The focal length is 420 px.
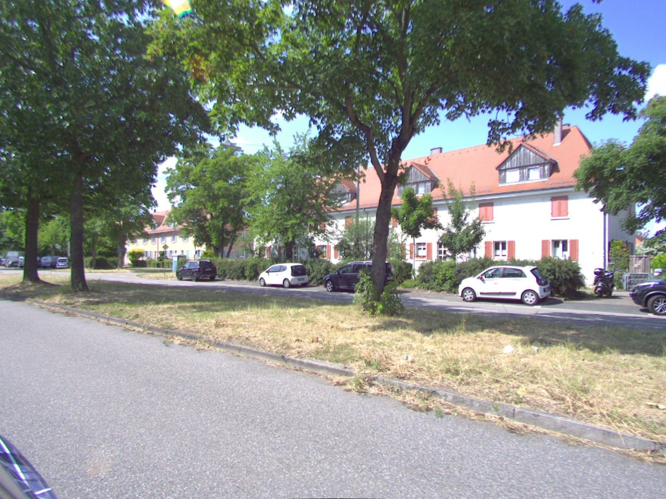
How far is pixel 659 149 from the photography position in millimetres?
15103

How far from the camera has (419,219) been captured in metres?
22.3

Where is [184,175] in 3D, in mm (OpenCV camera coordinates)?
(-14715, -7123, 41292)

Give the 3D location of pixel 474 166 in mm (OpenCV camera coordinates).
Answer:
(11715, -6718, 34253)

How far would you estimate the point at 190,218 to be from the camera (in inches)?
1608

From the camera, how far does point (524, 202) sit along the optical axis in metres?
28.8

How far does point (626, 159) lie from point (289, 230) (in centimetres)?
1991

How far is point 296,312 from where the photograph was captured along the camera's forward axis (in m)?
9.45

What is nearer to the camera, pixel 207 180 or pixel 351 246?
pixel 351 246

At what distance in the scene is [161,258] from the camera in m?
72.2

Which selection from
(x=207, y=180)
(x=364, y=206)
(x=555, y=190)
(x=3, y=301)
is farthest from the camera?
(x=364, y=206)

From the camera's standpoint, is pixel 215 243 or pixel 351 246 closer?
pixel 351 246

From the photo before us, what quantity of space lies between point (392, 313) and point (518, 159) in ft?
81.9

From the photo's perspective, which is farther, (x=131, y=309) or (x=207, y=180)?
(x=207, y=180)

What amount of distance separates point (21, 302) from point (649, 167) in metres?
23.2

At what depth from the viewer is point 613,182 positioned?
1863 cm

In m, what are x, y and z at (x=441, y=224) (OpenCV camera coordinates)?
(5.81, -1.30, 22.21)

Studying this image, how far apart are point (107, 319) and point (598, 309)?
15498 millimetres

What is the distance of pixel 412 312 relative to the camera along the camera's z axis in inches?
388

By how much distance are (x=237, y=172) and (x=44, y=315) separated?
93.2 ft

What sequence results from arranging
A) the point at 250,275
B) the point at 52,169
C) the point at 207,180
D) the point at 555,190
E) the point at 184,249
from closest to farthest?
the point at 52,169
the point at 555,190
the point at 250,275
the point at 207,180
the point at 184,249

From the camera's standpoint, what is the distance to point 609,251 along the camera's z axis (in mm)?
25101

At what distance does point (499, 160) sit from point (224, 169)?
78.8 feet
